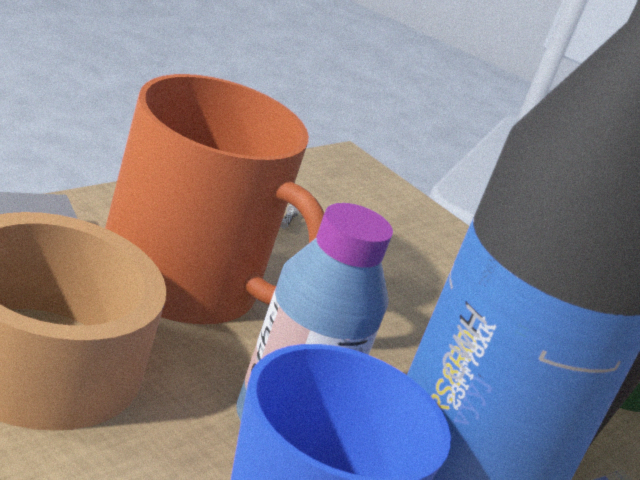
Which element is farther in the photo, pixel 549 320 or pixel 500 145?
pixel 500 145

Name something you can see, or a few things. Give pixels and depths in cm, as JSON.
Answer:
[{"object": "mug", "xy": [210, 191], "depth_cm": 57.1}]

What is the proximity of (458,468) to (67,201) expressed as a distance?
276 mm

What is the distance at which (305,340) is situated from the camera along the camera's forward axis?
1.706 feet

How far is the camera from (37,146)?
7.613 ft

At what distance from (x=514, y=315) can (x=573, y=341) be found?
0.87 inches

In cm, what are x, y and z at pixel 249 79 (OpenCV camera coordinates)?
(-16.6, -37.9, 289.9)

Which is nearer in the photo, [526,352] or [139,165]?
[526,352]

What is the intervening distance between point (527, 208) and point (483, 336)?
0.169 feet

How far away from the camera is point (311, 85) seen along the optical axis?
2982mm

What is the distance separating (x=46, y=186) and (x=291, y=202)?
5.559ft

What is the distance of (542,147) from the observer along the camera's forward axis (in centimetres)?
41.6

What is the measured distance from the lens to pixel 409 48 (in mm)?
3426

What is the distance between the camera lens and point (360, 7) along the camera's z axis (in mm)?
3604

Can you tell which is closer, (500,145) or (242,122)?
(242,122)

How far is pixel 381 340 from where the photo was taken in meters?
0.649

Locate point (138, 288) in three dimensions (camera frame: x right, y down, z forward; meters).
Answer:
(-0.081, 0.022, 0.548)

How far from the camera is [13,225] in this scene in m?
0.548
